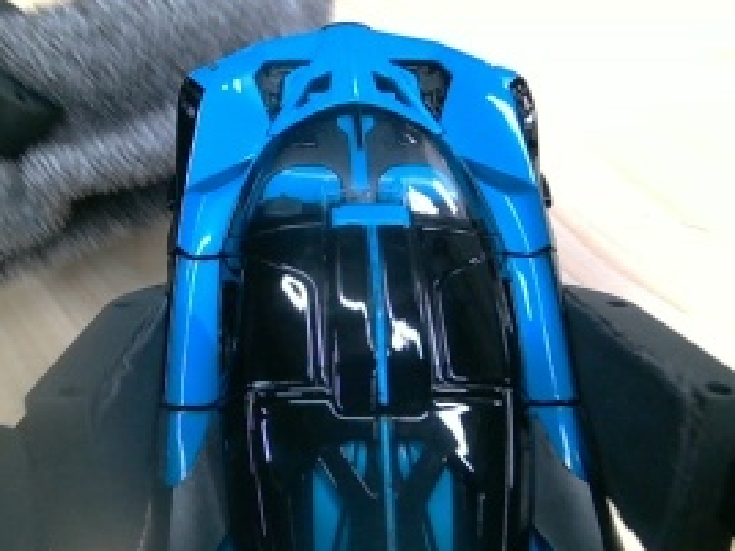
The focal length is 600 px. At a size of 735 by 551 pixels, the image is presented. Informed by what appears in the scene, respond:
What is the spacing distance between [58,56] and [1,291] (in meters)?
0.096

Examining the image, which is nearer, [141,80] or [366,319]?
[366,319]

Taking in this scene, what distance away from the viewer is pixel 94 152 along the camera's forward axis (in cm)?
15.1

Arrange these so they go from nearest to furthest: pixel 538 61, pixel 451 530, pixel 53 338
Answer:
1. pixel 451 530
2. pixel 53 338
3. pixel 538 61

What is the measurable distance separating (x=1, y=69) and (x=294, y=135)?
9.4 centimetres

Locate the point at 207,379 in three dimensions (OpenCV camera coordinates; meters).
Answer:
(-0.021, 0.014, 0.077)

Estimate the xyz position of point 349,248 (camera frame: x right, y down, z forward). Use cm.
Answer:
(-0.3, -0.4, 8.1)

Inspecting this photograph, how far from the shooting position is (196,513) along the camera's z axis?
0.228 ft

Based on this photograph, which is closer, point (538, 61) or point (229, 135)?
point (229, 135)

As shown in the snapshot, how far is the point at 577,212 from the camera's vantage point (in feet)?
0.754

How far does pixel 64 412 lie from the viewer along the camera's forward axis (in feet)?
0.195

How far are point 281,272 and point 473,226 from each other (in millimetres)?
28

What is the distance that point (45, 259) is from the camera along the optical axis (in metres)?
0.165

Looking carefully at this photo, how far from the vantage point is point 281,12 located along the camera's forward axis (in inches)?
6.51

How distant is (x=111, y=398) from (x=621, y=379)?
63 millimetres

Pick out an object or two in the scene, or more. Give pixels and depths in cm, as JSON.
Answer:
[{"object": "cloth", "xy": [86, 113], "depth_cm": 14.8}, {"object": "car", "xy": [374, 302], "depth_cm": 7.8}]

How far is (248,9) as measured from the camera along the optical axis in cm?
15.9

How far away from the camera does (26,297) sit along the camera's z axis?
0.194m
